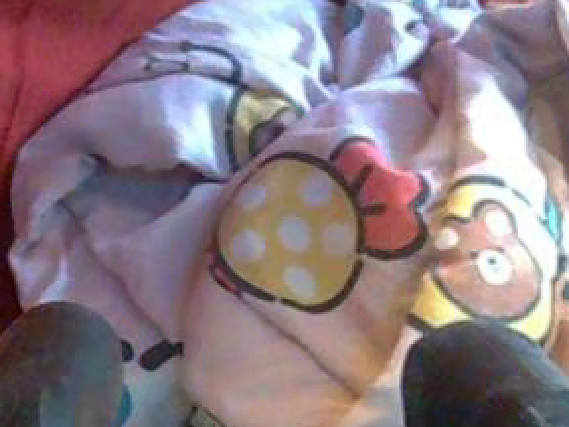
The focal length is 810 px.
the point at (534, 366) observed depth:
9 cm
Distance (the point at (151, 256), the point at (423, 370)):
26 cm
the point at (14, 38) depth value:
29 cm
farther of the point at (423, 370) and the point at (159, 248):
the point at (159, 248)
